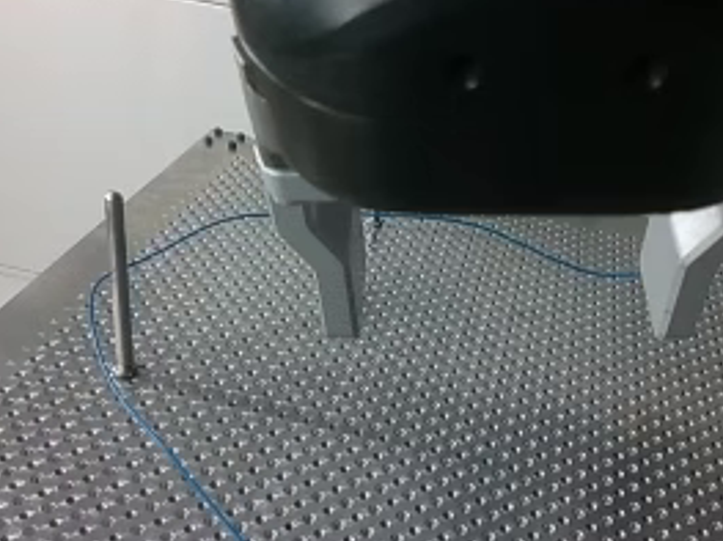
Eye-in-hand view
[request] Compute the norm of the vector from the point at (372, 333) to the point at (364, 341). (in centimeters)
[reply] 1.5 centimeters
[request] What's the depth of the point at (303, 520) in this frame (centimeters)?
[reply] 56.4 centimeters
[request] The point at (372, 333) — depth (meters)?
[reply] 0.748 meters
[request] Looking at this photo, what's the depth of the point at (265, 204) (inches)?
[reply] 36.8 inches
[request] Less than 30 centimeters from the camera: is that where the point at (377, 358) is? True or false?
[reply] false
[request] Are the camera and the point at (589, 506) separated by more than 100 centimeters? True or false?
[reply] false
